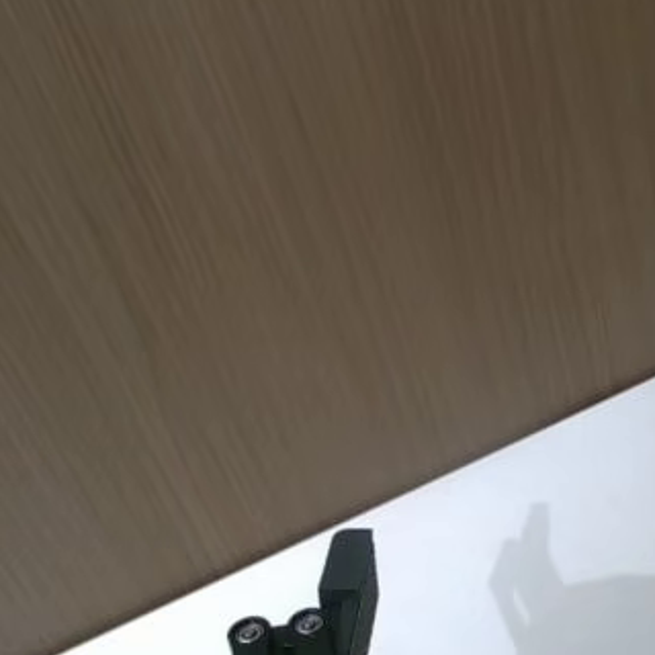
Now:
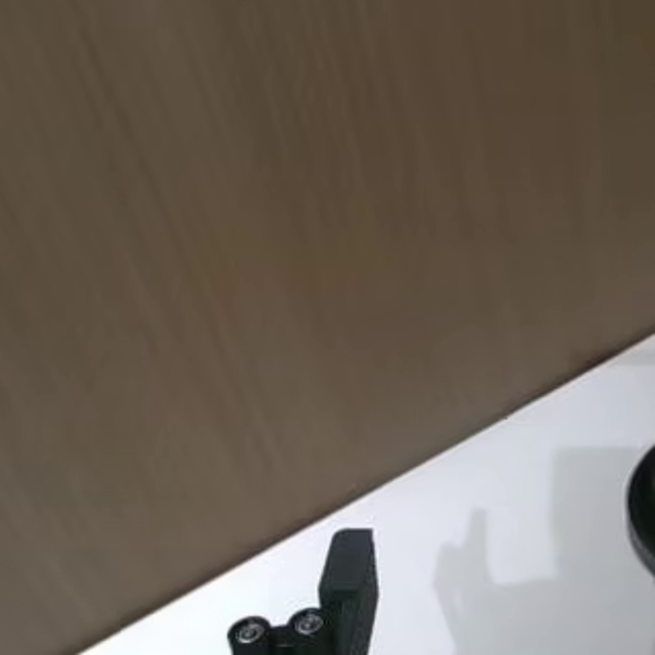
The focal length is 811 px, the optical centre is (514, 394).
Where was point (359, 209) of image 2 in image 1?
[503, 152]
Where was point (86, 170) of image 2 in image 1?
[234, 100]
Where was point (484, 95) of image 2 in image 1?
[642, 33]
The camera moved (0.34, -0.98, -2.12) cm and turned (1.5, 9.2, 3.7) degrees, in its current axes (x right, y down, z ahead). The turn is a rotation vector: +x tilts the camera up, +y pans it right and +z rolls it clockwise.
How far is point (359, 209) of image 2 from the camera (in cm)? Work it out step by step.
Same point in image 1: (503, 152)
Lens distortion: small
Without the rotation = (503, 152) rotated by (-1.5, -9.2, -3.7) degrees = (357, 177)
Parallax in y = 177 - 209 = -32 px
Pixels from centre = 177 - 394 = -217 px
Depth = (focal length * move down - pixels from centre * move ahead) / parallax = (811 * (-0.98) - (-217) * (-2.12)) / (-32) = (-794.78 - 460.04) / (-32) = -1254.82 / (-32) = 39.2 cm
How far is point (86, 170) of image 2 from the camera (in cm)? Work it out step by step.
Same point in image 1: (234, 100)
Lens distortion: small
Without the rotation = (234, 100) rotated by (-1.5, -9.2, -3.7) degrees = (62, 127)
Parallax in y = 127 - 170 = -43 px
Pixels from centre = 127 - 394 = -267 px
Depth = (focal length * move down - pixels from centre * move ahead) / parallax = (811 * (-0.98) - (-267) * (-2.12)) / (-43) = (-794.78 - 566.04) / (-43) = -1360.82 / (-43) = 31.6 cm
